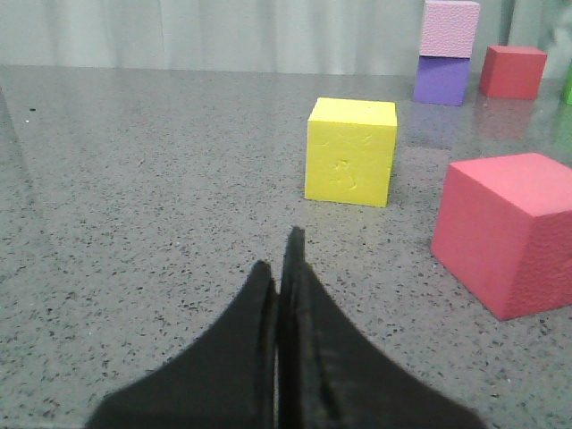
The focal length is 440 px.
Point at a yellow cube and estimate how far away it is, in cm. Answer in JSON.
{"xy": [349, 151], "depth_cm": 30.3}
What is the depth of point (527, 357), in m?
0.195
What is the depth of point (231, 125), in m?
0.481
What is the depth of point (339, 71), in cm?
73.0
